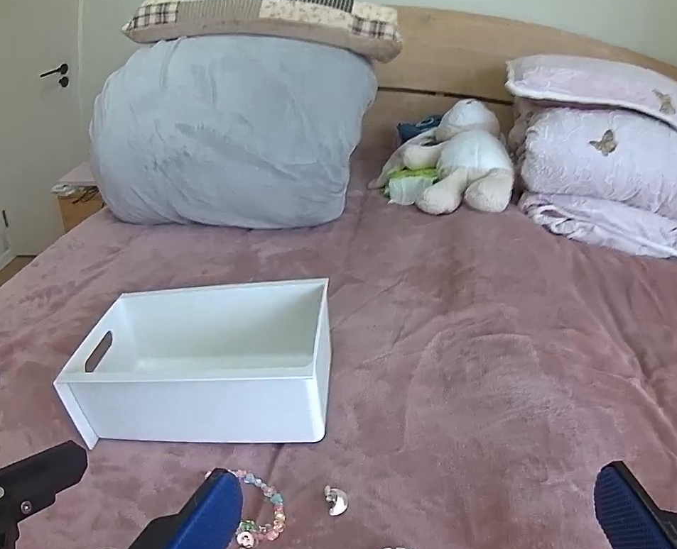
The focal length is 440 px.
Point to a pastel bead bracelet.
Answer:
(267,511)

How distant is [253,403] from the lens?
1.260ft

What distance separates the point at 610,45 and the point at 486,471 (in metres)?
1.445

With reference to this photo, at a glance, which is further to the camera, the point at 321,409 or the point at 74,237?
the point at 74,237

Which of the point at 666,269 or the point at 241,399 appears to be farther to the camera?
the point at 666,269

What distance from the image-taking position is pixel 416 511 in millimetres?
327

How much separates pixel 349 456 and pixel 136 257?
0.618m

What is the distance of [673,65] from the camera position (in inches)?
42.39

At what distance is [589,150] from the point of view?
2.556 feet

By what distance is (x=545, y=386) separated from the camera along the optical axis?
44.0 centimetres

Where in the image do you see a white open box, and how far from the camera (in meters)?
(207, 401), 0.385 meters

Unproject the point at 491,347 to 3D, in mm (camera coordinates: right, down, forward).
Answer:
(187, 87, 505)

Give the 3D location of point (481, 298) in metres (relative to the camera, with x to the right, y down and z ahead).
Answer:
(0.199, 0.032, 0.587)

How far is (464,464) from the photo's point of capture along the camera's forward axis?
36.4 centimetres

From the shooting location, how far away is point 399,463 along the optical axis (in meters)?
0.374

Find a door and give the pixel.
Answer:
[37, 103]

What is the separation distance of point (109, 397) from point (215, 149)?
515mm

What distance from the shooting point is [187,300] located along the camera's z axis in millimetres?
523

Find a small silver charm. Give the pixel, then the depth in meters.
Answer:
[337,501], 0.337 meters

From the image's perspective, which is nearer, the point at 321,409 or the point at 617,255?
the point at 321,409

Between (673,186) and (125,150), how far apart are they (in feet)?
3.760
